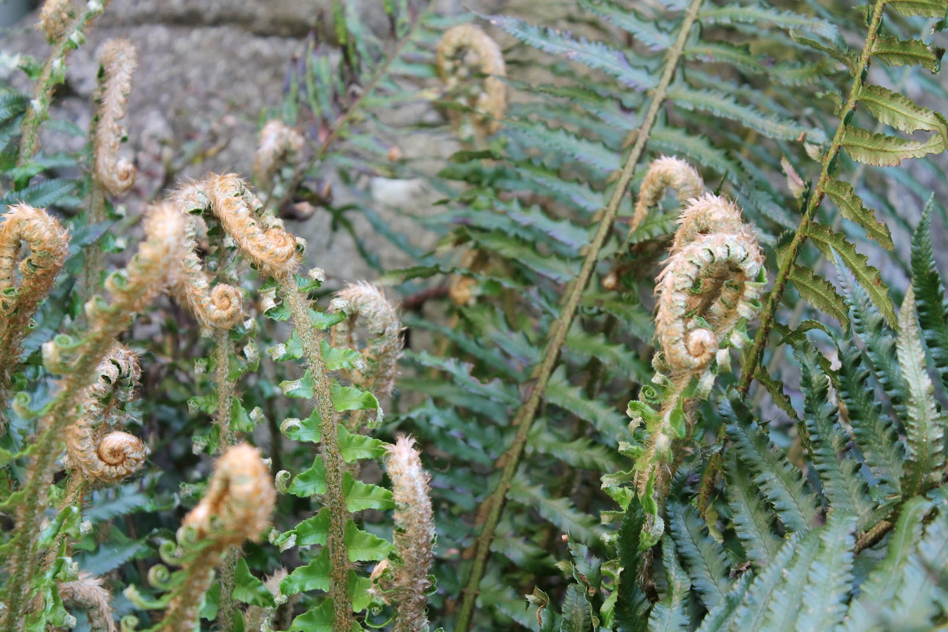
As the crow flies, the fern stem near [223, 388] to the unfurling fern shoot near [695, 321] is eight inches.
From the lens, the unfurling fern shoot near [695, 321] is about nineteen inches away.
